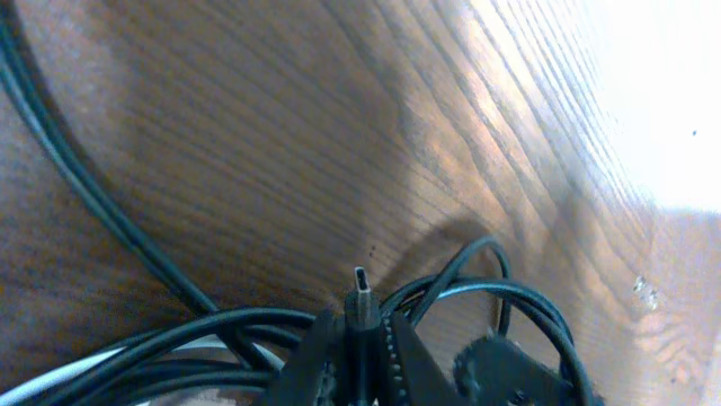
- depth of point <251, 229>: 9.9 cm.
- direct distance point <380, 226>–point <624, 37>: 22.7 cm.
- estimated 3D distance, point <498, 203> to point <193, 102>: 13.5 cm.
- camera-nearest of point <258, 373> and point <624, 37>: Point <258, 373>.
